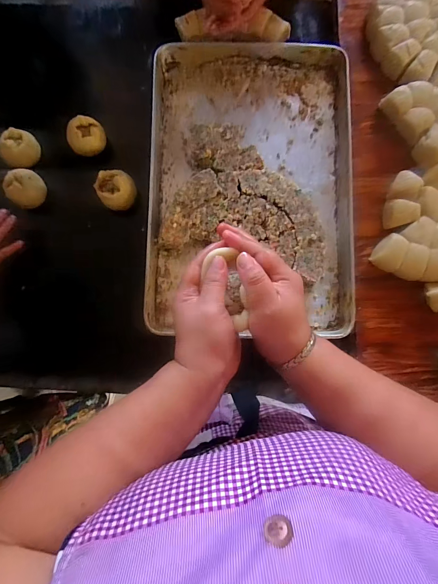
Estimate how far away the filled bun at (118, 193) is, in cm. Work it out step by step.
Endpoints: (94, 190), (137, 190)
Physical span: about 8.6 cm
Span in the image = 137 - 94 = 43 px
Focal length: about 310 px
Depth = focal length * physical span / span in the image = 310 * 8.6 / 43 = 62.0 cm
